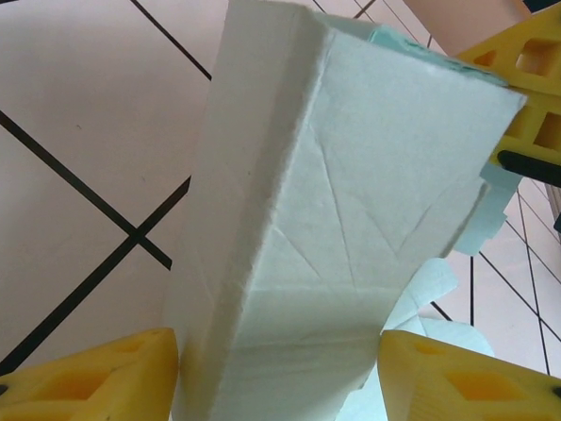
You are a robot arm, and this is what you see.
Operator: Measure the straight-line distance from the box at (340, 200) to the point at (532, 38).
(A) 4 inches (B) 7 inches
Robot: (A) 4 inches
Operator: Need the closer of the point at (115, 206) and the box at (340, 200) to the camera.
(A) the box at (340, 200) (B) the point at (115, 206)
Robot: (A) the box at (340, 200)
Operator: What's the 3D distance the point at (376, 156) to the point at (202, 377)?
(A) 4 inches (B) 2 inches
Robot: (B) 2 inches
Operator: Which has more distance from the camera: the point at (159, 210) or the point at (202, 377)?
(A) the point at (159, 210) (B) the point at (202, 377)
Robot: (A) the point at (159, 210)
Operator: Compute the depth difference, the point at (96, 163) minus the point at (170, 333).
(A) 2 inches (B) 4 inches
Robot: (A) 2 inches
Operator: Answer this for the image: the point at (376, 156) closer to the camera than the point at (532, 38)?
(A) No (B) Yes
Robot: (B) Yes
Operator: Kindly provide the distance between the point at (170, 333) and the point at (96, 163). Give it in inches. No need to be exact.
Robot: 3 inches
